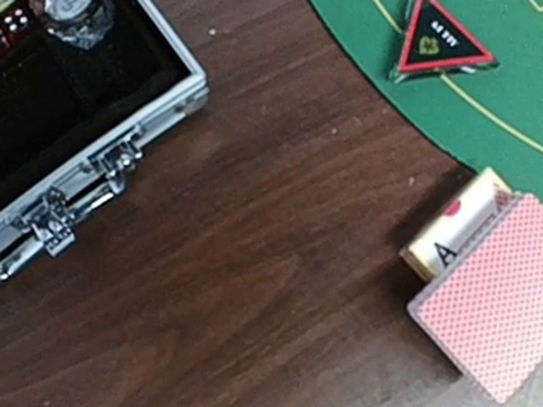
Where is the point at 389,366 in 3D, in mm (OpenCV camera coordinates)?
(60, 84, 285)

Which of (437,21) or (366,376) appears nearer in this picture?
(366,376)

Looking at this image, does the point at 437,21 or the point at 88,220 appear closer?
the point at 88,220

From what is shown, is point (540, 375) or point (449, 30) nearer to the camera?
point (540, 375)

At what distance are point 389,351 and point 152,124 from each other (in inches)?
6.51

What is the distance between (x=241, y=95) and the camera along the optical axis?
0.31 metres

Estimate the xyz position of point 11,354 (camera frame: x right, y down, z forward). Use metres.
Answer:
(-0.139, 0.075, 0.277)

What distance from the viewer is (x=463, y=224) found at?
0.28 m

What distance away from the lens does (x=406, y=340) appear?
0.29 m

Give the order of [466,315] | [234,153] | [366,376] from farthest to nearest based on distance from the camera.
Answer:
[234,153] → [366,376] → [466,315]

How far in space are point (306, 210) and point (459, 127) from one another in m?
0.10

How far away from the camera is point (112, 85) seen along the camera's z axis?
0.977 feet

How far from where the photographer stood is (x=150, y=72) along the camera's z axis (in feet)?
0.94

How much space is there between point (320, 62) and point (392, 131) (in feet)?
0.18

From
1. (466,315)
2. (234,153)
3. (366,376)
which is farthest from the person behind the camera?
(234,153)

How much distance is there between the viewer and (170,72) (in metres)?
0.27

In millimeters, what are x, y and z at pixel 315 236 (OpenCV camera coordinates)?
(23, 17, 299)

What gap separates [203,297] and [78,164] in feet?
0.30

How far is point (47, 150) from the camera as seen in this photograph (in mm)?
257

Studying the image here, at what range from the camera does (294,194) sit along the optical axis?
0.994 feet

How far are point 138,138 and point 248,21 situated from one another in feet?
0.33

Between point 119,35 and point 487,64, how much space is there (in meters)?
0.21

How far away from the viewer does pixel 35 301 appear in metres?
0.28
